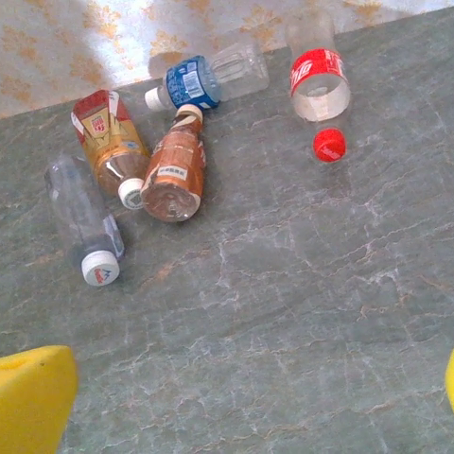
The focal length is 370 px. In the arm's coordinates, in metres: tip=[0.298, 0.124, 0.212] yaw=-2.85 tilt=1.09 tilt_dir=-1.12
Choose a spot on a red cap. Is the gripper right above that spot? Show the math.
Red cap: pixel (328, 142)
Where the gripper would land: (347, 437)
Error right in the image ≈ 0.019 m, after correcting for the viewing angle (in raw pixels, the point is left of the landing spot)
Error up in the image ≈ 0.234 m
Image right, in the arm's axes = (cos(yaw), sin(yaw)) = (cos(-2.85), sin(-2.85)) = (-0.958, -0.287)
Image up, in the arm's axes = (-sin(yaw), cos(yaw)) = (0.287, -0.958)
Move = error right · image right + error up · image up = 0.019 · (-0.958, -0.287) + 0.234 · (0.287, -0.958) = (0.049, -0.230) m
Goal = tip + move = (0.298, 0.124) + (0.049, -0.230) = (0.347, -0.106) m
Length of the move = √(0.049² + (-0.230)²) = 0.235 m
Lined up (within 0.02 m)? 0.235 ≥ 0.02, so no
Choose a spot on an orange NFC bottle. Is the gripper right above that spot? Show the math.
Orange NFC bottle: pixel (171, 193)
Where the gripper would land: (347, 437)
Error right in the image ≈ -0.132 m
Error up in the image ≈ 0.201 m
Image right, in the arm's axes = (cos(yaw), sin(yaw)) = (cos(-2.85), sin(-2.85)) = (-0.958, -0.287)
Image up, in the arm's axes = (-sin(yaw), cos(yaw)) = (0.287, -0.958)
Move = error right · image right + error up · image up = -0.132 · (-0.958, -0.287) + 0.201 · (0.287, -0.958) = (0.184, -0.155) m
Goal = tip + move = (0.298, 0.124) + (0.184, -0.155) = (0.482, -0.031) m
Length of the move = √(0.184² + (-0.155)²) = 0.241 m
Lined up (within 0.02 m)? 0.241 ≥ 0.02, so no
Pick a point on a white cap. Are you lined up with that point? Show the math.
White cap: pixel (99, 265)
Where the gripper would land: (347, 437)
Error right in the image ≈ -0.202 m
Error up in the image ≈ 0.140 m
Image right, in the arm's axes = (cos(yaw), sin(yaw)) = (cos(-2.85), sin(-2.85)) = (-0.958, -0.287)
Image up, in the arm's axes = (-sin(yaw), cos(yaw)) = (0.287, -0.958)
Move = error right · image right + error up · image up = -0.202 · (-0.958, -0.287) + 0.140 · (0.287, -0.958) = (0.234, -0.076) m
Goal = tip + move = (0.298, 0.124) + (0.234, -0.076) = (0.532, 0.048) m
Length of the move = √(0.234² + (-0.076)²) = 0.246 m
Lined up (within 0.02 m)? 0.246 ≥ 0.02, so no
